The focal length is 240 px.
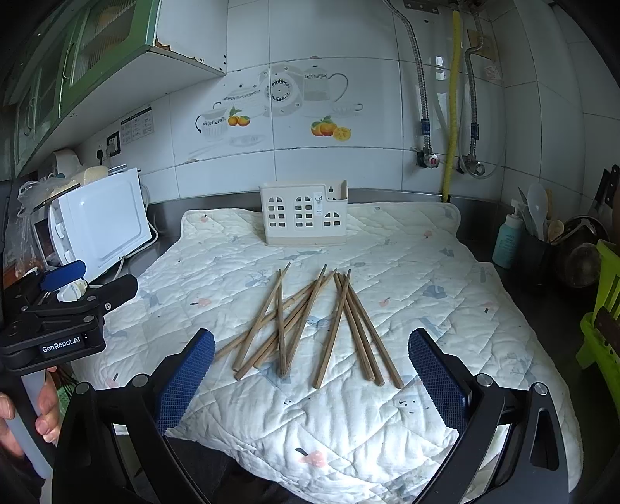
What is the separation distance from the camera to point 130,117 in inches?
21.06

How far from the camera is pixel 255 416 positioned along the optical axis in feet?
0.651

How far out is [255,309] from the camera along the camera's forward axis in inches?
13.96

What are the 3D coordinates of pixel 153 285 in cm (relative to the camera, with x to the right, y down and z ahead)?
(-32.2, 4.4, 41.8)

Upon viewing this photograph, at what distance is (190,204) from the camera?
0.656 meters

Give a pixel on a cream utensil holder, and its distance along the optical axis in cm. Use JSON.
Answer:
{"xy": [304, 214], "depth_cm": 51.6}

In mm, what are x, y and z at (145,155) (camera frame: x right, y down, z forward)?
(-552, -365, 602)

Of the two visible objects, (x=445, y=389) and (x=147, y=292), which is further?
(x=147, y=292)

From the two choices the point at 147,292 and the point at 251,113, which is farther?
the point at 251,113

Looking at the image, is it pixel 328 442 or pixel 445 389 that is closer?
pixel 445 389

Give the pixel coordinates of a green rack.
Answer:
(588, 337)

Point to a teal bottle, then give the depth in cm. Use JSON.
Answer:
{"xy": [508, 244], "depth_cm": 40.2}

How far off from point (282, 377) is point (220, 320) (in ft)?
0.463

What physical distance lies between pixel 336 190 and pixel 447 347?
41.8cm

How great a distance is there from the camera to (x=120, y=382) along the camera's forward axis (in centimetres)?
21.1

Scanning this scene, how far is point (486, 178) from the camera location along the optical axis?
50.0cm

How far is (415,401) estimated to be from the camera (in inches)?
7.80

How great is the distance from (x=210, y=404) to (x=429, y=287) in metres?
0.369

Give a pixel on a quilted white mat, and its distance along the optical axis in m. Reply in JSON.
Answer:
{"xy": [407, 278], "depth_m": 0.404}

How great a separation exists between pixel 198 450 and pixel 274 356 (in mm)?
150

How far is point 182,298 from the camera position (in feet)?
1.240
